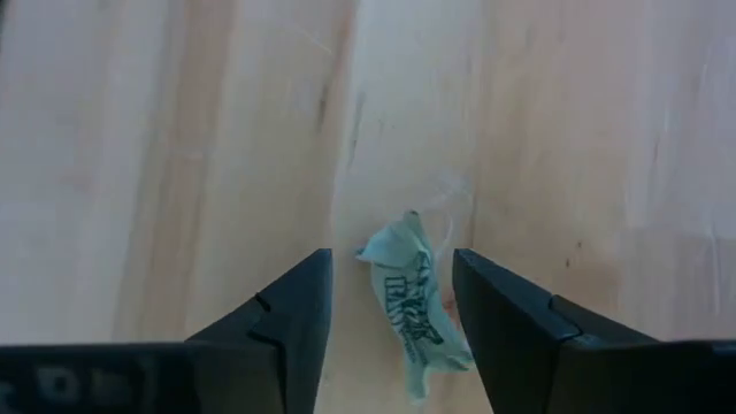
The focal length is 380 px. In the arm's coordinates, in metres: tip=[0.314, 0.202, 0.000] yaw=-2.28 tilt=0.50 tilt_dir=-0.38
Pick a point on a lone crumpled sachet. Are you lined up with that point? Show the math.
Lone crumpled sachet: at (408, 304)
Where the gripper would land: (401, 268)
Gap right in the image ≈ 0.002 m
Gap up in the image ≈ -0.010 m
Image right, in the arm's axes = (cos(yaw), sin(yaw)) = (cos(-2.28), sin(-2.28)) = (-0.651, -0.759)
Image up, in the arm's axes = (-sin(yaw), cos(yaw)) = (0.759, -0.651)
Move = gap right × image right + gap up × image up = 0.002 × (-0.651, -0.759) + (-0.010) × (0.759, -0.651) = (-0.009, 0.005) m
Goal = tip + move = (0.314, 0.202) + (-0.009, 0.005) = (0.305, 0.207) m
Length of the move = √((-0.009)² + 0.005²) = 0.010 m
Lined up (within 0.02 m)? 0.010 < 0.02, so yes
